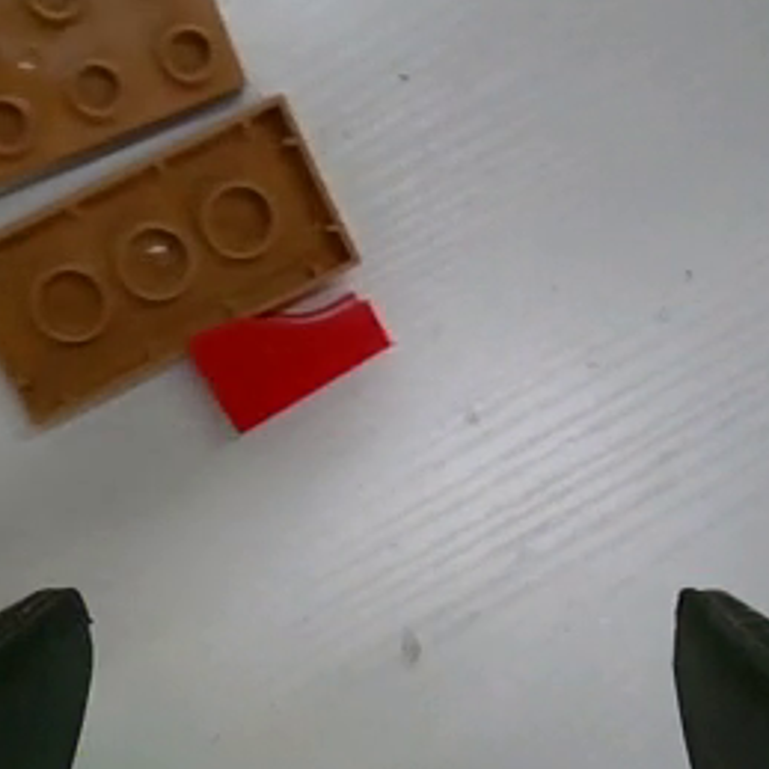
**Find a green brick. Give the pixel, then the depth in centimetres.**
I can't spot any green brick.

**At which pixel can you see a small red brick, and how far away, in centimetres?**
292,363, 20.4 centimetres

